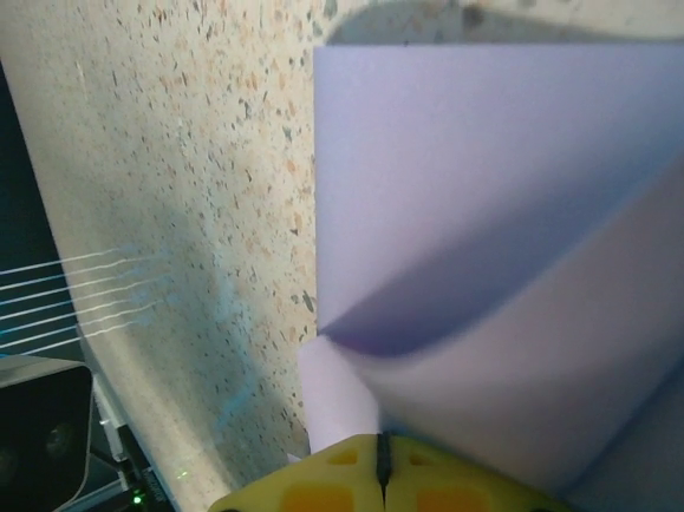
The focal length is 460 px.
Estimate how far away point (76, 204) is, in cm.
32.9
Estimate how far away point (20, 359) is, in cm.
13.7
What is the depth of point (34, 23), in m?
0.262
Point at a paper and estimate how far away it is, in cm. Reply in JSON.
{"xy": [536, 211], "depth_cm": 5.5}
